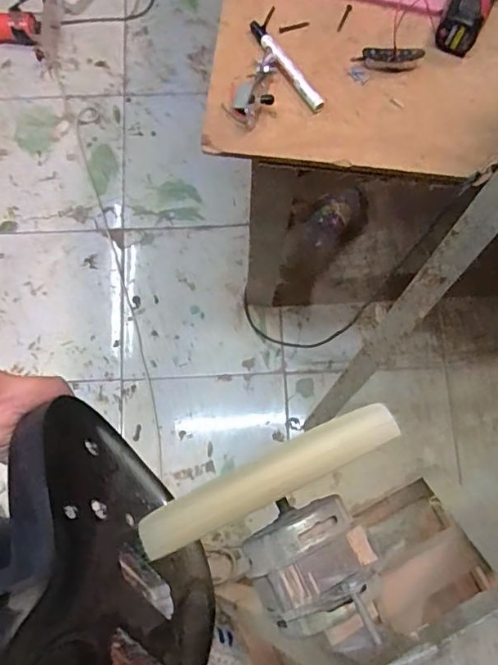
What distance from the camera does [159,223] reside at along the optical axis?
1.38 meters

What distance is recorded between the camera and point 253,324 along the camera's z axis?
1.31m

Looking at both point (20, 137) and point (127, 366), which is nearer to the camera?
point (127, 366)

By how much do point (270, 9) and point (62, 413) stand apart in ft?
1.83

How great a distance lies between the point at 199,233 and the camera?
1.37 meters

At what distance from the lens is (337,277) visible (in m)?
1.36

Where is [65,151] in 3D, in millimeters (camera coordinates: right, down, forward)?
(-486, -477, 1426)

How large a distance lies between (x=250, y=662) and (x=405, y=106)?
1022mm

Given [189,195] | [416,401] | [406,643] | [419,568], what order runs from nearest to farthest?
1. [406,643]
2. [419,568]
3. [416,401]
4. [189,195]

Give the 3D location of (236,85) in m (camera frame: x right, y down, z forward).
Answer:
(-0.015, -0.299, 0.653)

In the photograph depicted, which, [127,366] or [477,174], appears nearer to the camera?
[477,174]

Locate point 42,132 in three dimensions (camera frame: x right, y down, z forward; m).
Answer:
(-0.551, -0.533, 1.441)

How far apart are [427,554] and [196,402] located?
2.434ft

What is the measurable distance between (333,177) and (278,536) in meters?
0.49

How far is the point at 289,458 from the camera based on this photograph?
40.2 cm

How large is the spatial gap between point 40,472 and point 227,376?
810mm

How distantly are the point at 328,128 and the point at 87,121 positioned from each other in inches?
39.73

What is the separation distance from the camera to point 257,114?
2.108ft

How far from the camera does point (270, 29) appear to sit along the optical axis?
0.68 metres

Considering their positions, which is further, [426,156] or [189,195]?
[189,195]

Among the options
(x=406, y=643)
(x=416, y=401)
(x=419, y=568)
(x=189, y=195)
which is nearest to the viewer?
(x=406, y=643)

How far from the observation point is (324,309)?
4.307 ft

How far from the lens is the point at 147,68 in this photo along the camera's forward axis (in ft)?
4.91
